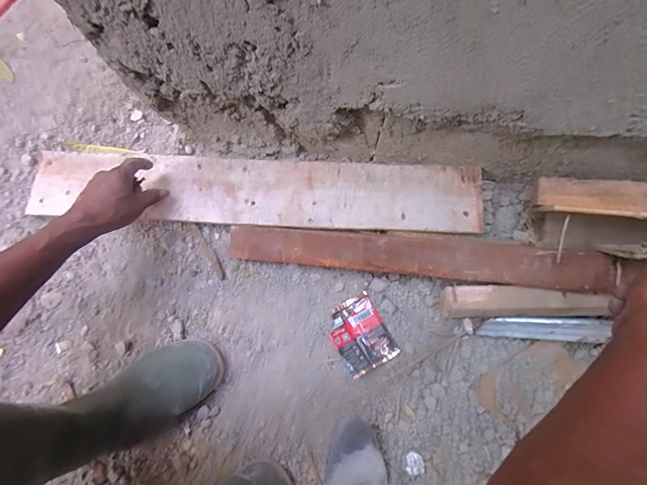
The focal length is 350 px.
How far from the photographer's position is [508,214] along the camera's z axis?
58.2 centimetres

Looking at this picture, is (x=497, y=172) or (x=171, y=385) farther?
(x=497, y=172)

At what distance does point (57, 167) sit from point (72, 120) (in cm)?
10.2

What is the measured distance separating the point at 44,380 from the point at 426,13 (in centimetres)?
70.8

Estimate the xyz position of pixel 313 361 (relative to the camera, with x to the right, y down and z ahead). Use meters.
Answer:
(-0.016, 0.195, 0.578)

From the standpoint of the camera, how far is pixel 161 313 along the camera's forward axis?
58.2cm

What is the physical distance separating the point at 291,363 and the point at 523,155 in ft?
1.559

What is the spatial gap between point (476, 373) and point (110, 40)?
2.160 ft

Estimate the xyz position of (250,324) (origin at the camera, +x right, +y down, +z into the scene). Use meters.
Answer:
(-0.120, 0.135, 0.583)

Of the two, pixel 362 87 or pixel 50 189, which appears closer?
pixel 362 87

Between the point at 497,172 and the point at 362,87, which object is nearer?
the point at 362,87

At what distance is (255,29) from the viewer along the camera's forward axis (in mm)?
337

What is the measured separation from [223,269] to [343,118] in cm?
31.1

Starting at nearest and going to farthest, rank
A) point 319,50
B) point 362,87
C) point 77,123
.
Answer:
point 319,50
point 362,87
point 77,123

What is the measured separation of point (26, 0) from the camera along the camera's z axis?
0.661 m

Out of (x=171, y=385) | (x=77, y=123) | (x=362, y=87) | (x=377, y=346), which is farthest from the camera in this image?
(x=77, y=123)

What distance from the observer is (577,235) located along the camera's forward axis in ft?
1.870

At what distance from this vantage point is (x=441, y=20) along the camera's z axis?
0.301 metres

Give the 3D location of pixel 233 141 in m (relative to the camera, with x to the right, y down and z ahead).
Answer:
(-0.151, -0.170, 0.595)

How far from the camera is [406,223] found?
0.555 m

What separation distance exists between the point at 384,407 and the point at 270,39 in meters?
0.523

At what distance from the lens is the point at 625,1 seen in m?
0.261

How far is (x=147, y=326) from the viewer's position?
579 millimetres
